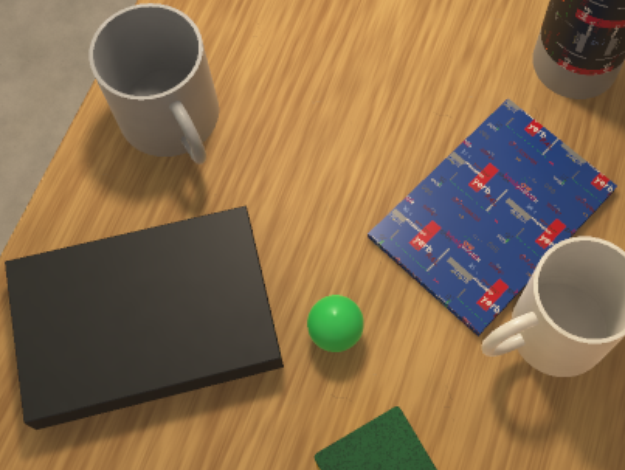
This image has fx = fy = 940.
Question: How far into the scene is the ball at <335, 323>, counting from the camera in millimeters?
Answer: Depth: 686 mm.

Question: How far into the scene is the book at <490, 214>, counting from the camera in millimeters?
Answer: Depth: 748 mm.

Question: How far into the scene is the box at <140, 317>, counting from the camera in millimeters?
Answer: Depth: 707 mm.

